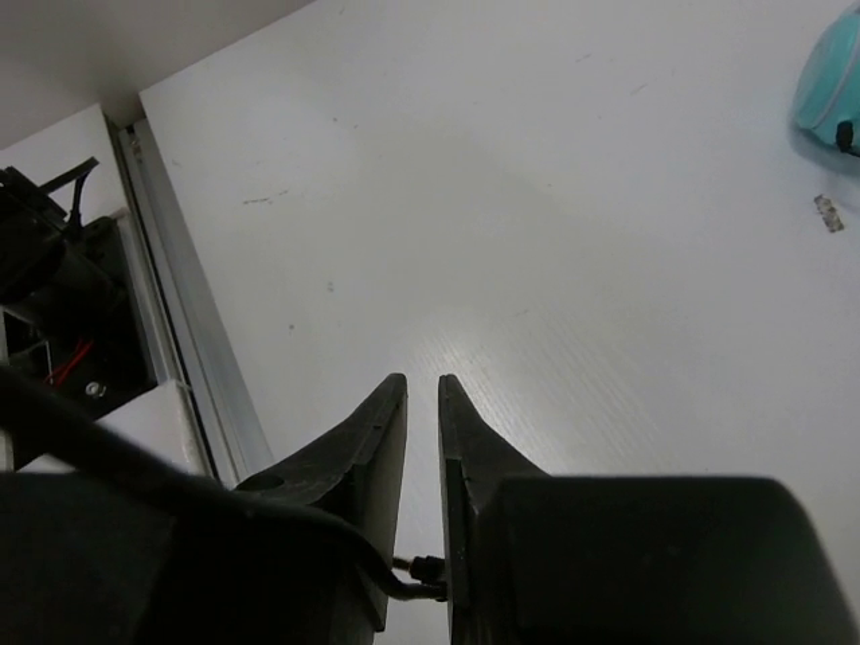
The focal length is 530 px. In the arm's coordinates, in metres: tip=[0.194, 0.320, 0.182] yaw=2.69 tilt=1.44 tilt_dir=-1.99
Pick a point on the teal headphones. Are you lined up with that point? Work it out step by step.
Teal headphones: pixel (825, 108)
Going straight down, the gripper lands at: (495, 515)
Gap right in the picture ≈ 0.225 m
Gap up in the picture ≈ 0.226 m
Picture right, in the arm's axes = (cos(yaw), sin(yaw)) = (cos(2.69), sin(2.69)) = (-0.900, 0.436)
Picture up, in the arm's axes = (-sin(yaw), cos(yaw)) = (-0.436, -0.900)
Move = gap right × picture right + gap up × picture up = 0.225 × (-0.900, 0.436) + 0.226 × (-0.436, -0.900) = (-0.301, -0.105) m
New position = tip + move = (0.194, 0.320) + (-0.301, -0.105) = (-0.107, 0.215) m
Length of the move = √((-0.301)² + (-0.105)²) = 0.319 m
Lined up (within 0.02 m)? 0.319 ≥ 0.02, so no
